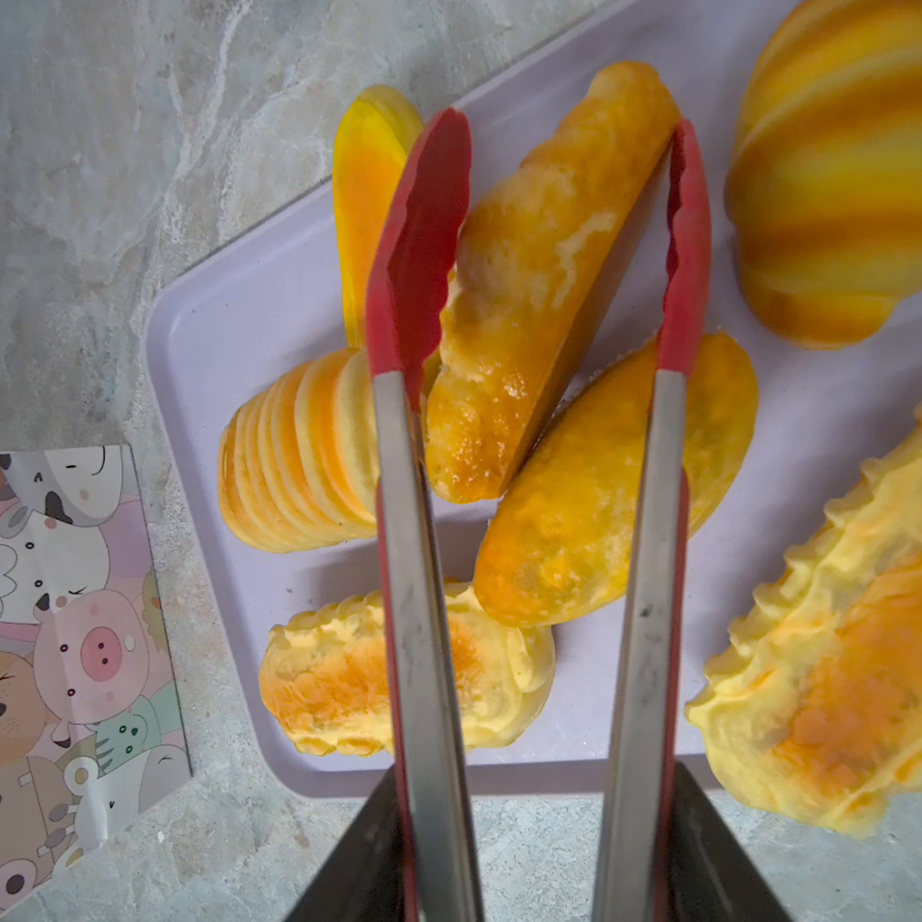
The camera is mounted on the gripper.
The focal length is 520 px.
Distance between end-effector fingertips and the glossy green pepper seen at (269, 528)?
Can't see any glossy green pepper
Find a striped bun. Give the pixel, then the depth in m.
(862, 167), 0.131 metres
